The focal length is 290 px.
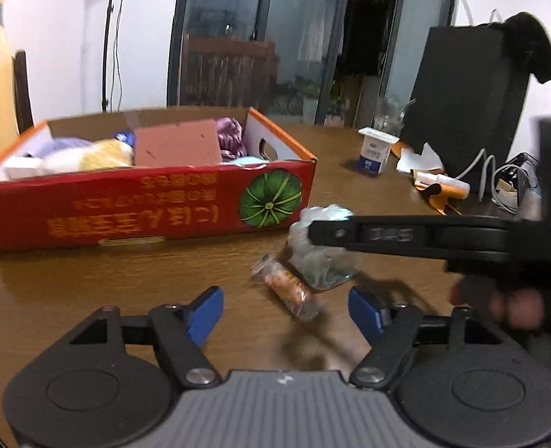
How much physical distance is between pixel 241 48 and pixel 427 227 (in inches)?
45.80

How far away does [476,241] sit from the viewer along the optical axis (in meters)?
0.109

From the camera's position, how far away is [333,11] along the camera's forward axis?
1.673 metres

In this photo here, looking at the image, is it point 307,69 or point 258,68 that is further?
point 307,69

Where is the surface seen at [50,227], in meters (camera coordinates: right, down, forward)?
(-0.186, 0.004, 0.186)

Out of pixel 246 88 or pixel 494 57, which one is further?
pixel 246 88

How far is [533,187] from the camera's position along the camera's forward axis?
32.8cm

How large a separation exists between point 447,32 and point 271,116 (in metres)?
1.770

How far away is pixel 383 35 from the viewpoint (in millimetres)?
2376

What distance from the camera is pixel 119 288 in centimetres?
18.3

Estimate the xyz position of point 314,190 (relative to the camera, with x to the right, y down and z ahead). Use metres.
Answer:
(0.048, -0.041, 0.357)

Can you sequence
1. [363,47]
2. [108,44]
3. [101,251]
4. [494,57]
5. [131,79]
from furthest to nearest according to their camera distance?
[363,47], [131,79], [108,44], [494,57], [101,251]

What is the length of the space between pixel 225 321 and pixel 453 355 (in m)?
0.144

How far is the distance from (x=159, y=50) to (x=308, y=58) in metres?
1.052

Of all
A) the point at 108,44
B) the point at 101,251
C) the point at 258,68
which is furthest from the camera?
the point at 108,44

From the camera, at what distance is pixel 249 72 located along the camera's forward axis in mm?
1098

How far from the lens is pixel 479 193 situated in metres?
0.412

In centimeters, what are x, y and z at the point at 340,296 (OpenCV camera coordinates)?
(4.8, 5.4, 20.9)

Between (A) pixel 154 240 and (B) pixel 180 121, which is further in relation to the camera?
(B) pixel 180 121

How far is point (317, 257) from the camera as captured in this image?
191 millimetres

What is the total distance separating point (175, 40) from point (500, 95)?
1776mm

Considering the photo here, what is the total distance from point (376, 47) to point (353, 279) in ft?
10.269

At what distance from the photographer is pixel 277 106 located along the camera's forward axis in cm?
204.9
